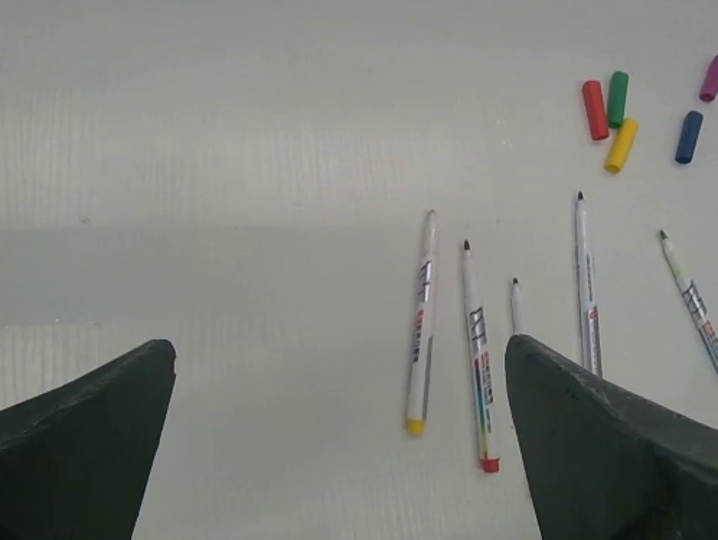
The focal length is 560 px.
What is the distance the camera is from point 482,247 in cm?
34.9

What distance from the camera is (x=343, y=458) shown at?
301mm

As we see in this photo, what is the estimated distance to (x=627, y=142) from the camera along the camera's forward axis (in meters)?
0.391

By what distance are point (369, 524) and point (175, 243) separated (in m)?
0.181

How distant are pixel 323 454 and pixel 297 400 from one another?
3.1 cm

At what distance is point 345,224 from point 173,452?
15.0 centimetres

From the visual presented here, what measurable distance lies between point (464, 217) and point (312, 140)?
10.5 cm

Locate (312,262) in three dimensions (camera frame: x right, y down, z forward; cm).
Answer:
(-2.6, -0.5, 31.5)

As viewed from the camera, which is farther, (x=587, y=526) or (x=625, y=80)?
(x=625, y=80)

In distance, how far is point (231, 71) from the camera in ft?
1.053

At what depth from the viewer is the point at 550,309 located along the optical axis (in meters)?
0.355

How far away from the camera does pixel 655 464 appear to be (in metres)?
0.072

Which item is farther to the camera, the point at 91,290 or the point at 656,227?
the point at 656,227

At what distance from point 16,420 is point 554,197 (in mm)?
347

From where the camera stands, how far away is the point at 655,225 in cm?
39.5

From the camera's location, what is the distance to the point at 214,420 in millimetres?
286

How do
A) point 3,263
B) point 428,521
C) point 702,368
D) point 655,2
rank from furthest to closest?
point 655,2 → point 702,368 → point 428,521 → point 3,263

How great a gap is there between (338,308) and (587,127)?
22.6 centimetres

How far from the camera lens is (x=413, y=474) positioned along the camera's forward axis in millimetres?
311

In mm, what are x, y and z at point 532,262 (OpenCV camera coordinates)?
(111, -5, 358)

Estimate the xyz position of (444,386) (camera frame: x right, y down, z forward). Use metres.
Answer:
(0.050, 0.067, 0.325)

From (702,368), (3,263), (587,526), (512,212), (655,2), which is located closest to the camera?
(587,526)

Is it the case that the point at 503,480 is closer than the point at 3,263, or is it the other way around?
the point at 3,263
